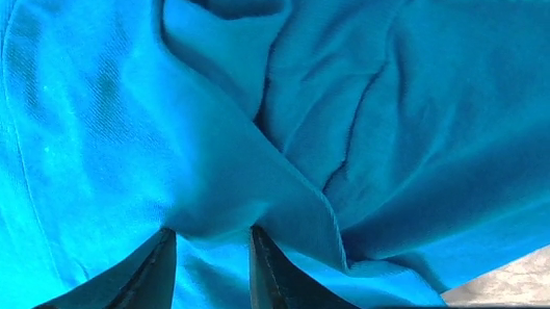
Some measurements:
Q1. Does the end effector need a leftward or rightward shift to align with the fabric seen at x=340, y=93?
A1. right

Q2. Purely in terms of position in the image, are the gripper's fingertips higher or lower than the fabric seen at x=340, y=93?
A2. lower

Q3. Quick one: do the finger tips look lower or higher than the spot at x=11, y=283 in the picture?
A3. higher

